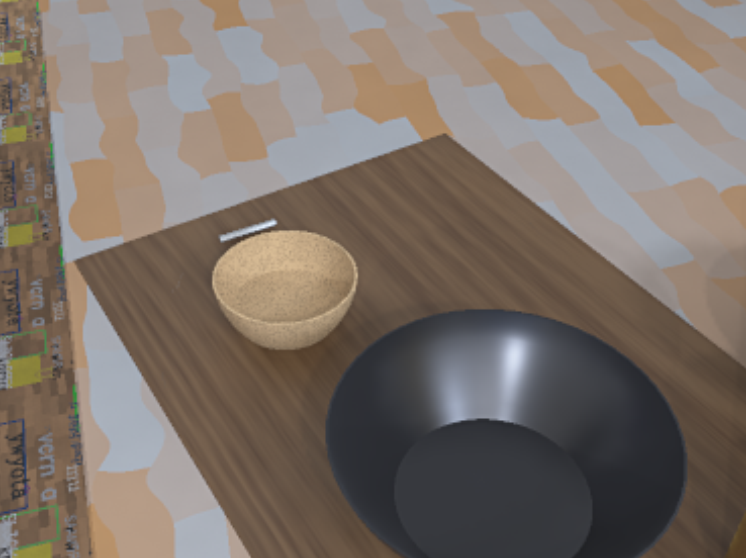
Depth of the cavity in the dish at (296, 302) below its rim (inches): 1.0
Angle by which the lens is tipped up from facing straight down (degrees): 49
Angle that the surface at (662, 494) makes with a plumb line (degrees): 29
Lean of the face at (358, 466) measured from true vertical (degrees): 35
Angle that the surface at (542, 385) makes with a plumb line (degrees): 36
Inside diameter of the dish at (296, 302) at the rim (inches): 3.3
